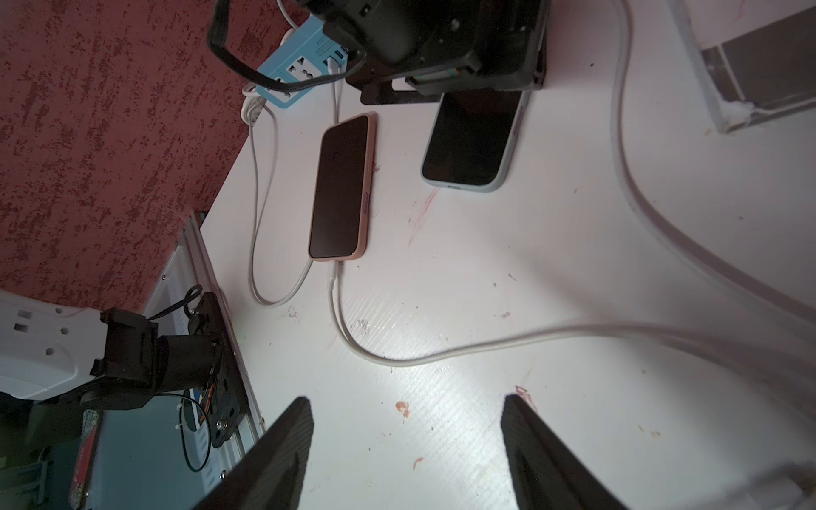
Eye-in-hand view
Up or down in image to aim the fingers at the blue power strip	up
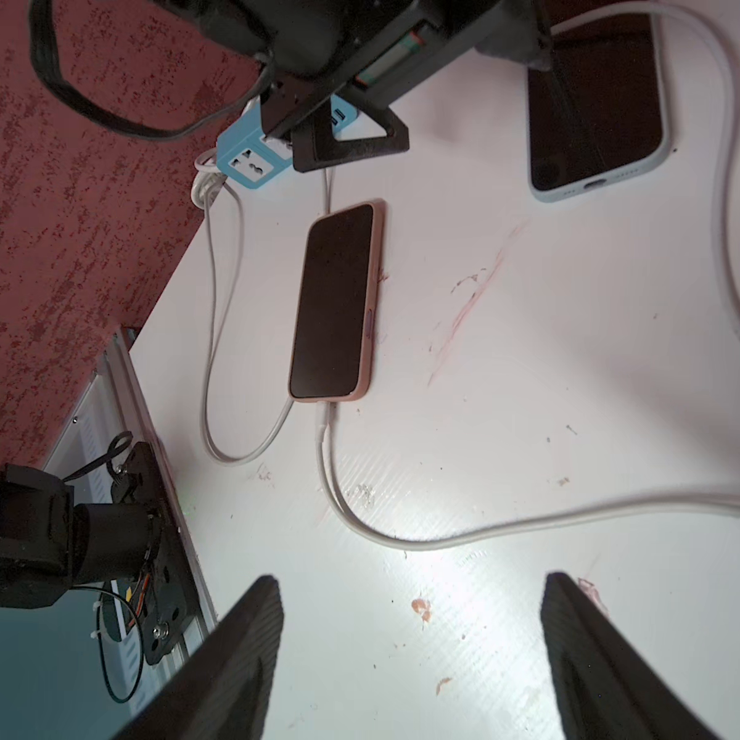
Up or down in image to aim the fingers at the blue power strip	up
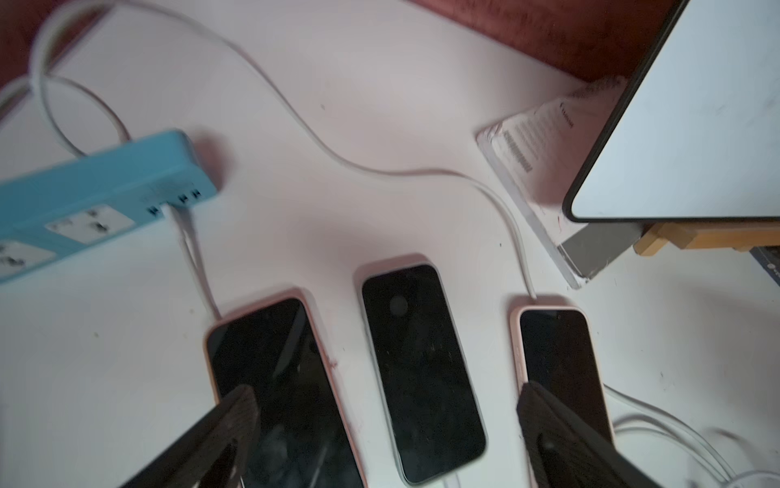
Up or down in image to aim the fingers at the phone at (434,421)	down
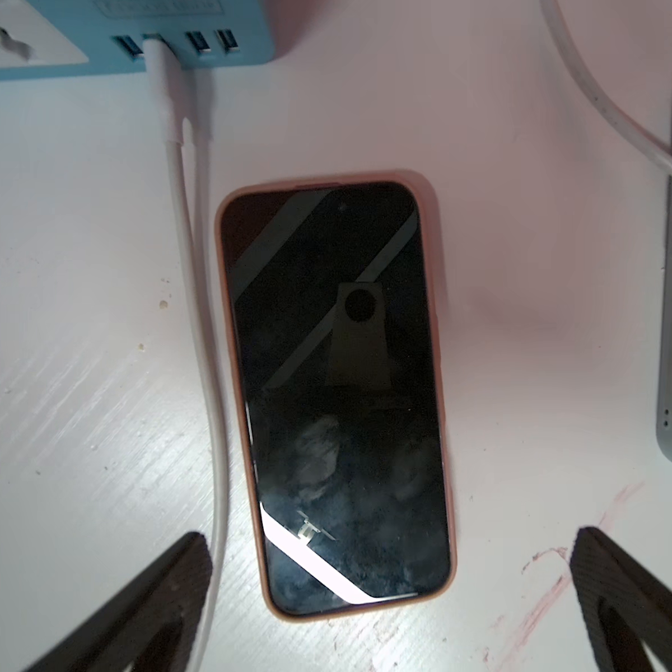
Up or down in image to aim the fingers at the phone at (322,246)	up
